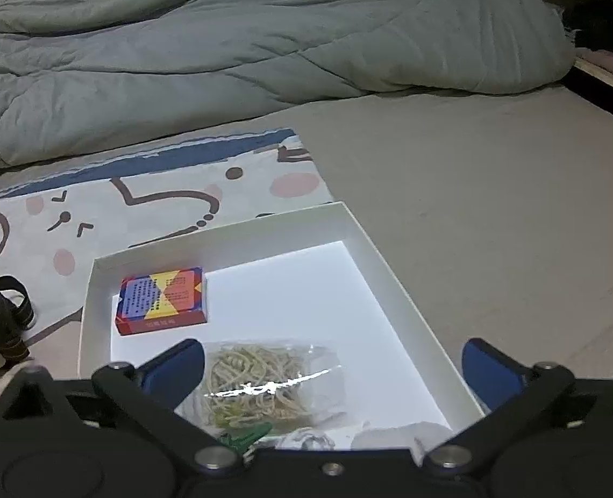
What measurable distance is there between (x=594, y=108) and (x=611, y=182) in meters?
0.441

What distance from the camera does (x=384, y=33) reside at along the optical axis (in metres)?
0.755

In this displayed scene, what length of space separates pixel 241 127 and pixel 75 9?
1.891ft

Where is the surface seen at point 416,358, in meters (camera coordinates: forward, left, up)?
(0.325, -0.092, -0.093)

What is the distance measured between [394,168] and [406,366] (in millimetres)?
355

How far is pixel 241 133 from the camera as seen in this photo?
0.676 m

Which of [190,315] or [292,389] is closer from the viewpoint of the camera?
[292,389]

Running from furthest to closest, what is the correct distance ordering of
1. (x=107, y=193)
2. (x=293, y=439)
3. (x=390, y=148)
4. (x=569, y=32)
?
(x=569, y=32)
(x=390, y=148)
(x=107, y=193)
(x=293, y=439)

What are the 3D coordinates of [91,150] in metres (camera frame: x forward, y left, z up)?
(0.652, 0.397, 0.179)

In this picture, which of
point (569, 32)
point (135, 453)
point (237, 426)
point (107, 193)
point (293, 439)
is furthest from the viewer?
point (569, 32)

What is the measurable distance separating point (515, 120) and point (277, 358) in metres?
0.738

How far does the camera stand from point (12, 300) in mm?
384

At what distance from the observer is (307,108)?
0.756 metres

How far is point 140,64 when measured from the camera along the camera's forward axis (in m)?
0.656

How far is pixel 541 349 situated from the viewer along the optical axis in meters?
0.352

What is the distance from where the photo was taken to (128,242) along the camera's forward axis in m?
0.459

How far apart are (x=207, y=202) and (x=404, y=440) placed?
383 millimetres

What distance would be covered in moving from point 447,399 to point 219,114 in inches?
24.20

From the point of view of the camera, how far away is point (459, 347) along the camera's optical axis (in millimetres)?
362

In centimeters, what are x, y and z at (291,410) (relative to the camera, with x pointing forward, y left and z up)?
(28.0, 1.3, -11.8)

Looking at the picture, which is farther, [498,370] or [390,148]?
[390,148]

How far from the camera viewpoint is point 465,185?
22.21 inches
